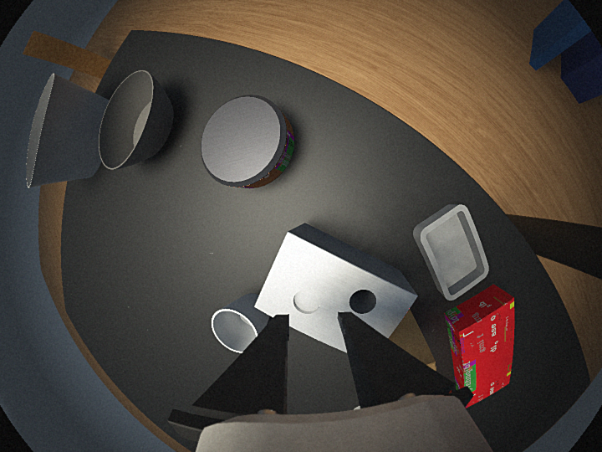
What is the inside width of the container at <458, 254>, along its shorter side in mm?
42

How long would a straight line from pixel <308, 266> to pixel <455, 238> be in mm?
140

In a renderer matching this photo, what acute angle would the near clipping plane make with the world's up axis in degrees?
76

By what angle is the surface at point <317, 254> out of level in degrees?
0

